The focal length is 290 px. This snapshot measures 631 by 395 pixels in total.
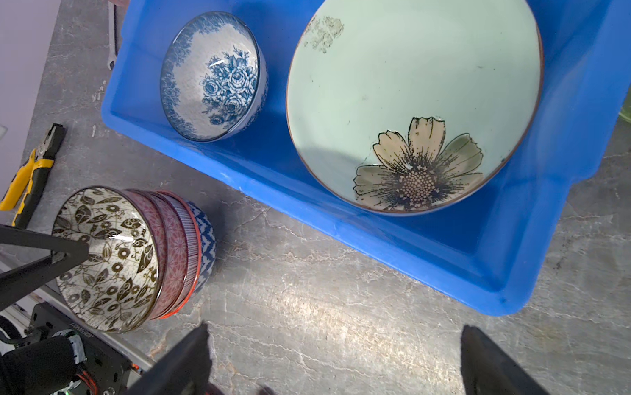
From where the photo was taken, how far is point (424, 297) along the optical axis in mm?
251

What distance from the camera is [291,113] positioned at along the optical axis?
0.837ft

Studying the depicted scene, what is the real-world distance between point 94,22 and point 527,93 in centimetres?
59.3

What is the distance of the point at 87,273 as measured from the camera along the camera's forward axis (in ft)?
0.955

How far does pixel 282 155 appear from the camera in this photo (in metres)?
0.305

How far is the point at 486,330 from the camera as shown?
23.1 centimetres

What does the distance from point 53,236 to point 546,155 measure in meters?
0.367

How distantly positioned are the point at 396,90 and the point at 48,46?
605mm

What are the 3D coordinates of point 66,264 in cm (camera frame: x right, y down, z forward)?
(-21.7, 5.4, 27.0)

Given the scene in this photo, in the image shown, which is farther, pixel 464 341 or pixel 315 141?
pixel 315 141

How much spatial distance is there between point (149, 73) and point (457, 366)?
0.380 metres

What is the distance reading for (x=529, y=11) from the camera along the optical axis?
18.1cm

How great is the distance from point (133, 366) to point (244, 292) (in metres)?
0.190

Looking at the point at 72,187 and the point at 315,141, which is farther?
the point at 72,187

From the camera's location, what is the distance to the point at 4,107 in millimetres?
493

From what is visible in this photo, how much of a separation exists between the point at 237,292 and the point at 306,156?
173 millimetres

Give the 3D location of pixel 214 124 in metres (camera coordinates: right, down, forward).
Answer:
(-0.107, -0.074, 0.312)

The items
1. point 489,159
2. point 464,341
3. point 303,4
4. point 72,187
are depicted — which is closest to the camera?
point 464,341

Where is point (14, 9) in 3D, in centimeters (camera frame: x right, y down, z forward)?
(-47.0, -27.7, 46.6)

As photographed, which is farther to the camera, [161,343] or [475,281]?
[161,343]

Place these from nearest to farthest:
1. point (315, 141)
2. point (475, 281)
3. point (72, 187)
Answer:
point (475, 281)
point (315, 141)
point (72, 187)

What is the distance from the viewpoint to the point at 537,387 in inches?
2.57

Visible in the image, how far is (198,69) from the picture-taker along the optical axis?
0.312 meters
